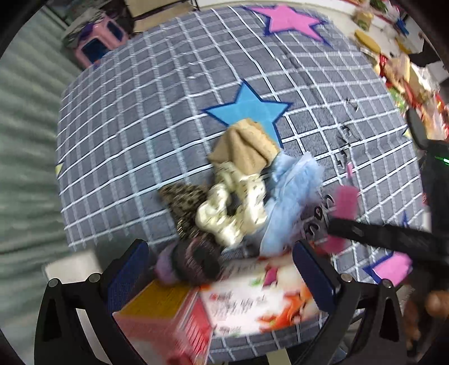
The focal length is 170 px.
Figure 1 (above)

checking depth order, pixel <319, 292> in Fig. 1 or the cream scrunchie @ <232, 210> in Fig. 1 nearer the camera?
Closer: pixel <319, 292> in Fig. 1

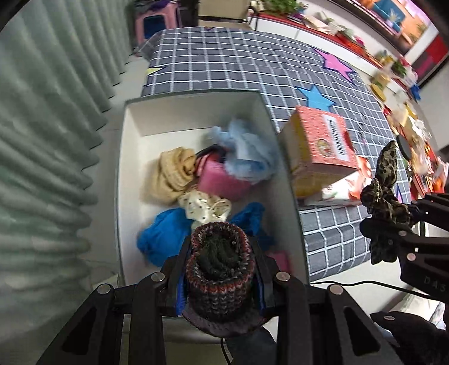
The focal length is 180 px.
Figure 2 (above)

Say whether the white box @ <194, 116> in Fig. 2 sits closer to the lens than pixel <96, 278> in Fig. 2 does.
Yep.

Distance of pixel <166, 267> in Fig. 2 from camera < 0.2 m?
Yep.

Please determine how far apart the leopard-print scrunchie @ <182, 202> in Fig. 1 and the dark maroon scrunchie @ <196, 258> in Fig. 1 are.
Somewhere around 0.070 m.

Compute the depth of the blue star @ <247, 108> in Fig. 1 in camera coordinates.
About 0.234 m from the camera.

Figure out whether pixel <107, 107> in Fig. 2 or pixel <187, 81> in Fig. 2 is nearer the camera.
Going with pixel <187, 81> in Fig. 2.

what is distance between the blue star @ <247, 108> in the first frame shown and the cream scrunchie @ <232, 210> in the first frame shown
Somewhere around 0.158 m.

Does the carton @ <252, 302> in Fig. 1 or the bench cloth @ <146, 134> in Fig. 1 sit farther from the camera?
The bench cloth is the farther one.

